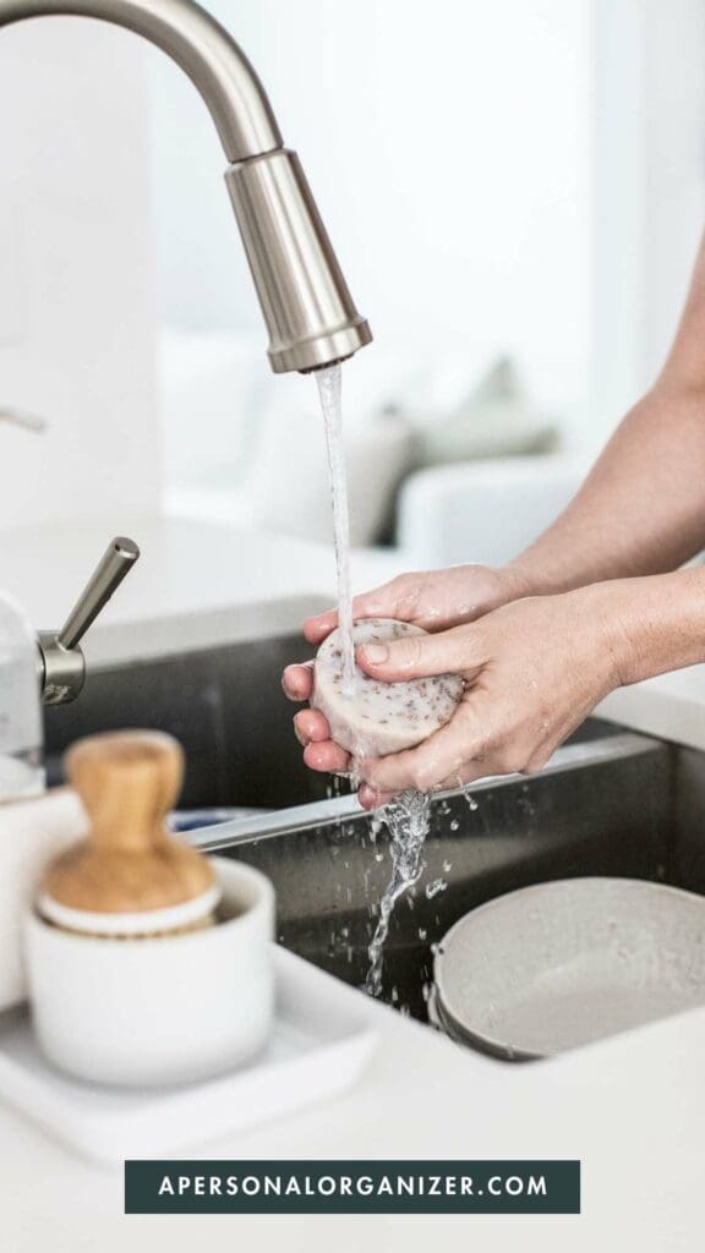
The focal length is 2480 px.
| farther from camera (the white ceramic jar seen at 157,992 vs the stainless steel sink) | the stainless steel sink |
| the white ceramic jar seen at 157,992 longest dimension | 9.6cm |
